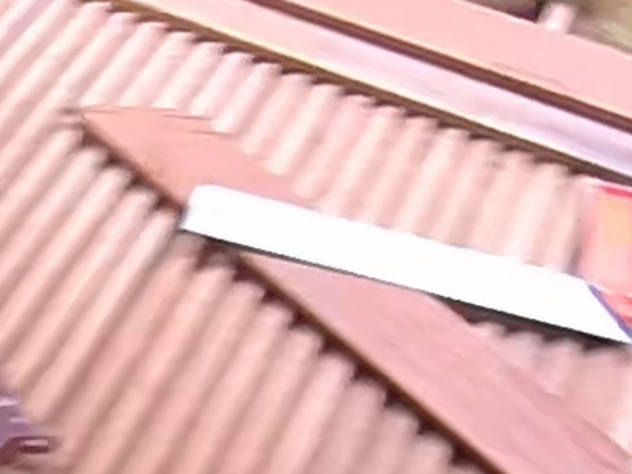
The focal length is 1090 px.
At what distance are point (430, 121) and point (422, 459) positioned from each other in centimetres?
27.1

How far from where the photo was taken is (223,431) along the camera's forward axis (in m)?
0.667

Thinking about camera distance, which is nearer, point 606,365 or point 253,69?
point 606,365

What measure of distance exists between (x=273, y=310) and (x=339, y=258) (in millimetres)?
59

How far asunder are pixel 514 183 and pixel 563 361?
0.141 meters

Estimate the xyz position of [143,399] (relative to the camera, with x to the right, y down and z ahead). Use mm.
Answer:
(-108, 101, 674)

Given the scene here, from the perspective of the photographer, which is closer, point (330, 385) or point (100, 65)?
point (330, 385)

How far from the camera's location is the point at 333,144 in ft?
2.629

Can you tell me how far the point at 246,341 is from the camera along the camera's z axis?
0.703 metres

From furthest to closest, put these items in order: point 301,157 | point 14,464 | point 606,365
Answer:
1. point 301,157
2. point 606,365
3. point 14,464

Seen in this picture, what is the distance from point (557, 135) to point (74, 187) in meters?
0.354

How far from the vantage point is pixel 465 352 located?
69.8 cm

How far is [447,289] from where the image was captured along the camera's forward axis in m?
0.729

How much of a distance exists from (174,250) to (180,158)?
0.075m

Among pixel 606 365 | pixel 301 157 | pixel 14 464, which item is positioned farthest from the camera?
pixel 301 157

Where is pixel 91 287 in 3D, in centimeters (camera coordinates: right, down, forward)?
(-14.9, 3.4, 71.3)

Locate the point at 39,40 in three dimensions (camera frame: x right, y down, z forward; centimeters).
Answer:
(-21.6, -15.4, 83.9)

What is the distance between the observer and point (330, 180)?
2.566ft

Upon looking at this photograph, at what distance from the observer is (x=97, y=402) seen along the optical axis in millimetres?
668

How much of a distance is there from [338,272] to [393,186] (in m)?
0.090

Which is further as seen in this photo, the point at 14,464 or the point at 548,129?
the point at 548,129

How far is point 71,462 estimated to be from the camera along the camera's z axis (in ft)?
2.107

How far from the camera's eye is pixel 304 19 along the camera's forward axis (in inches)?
34.16
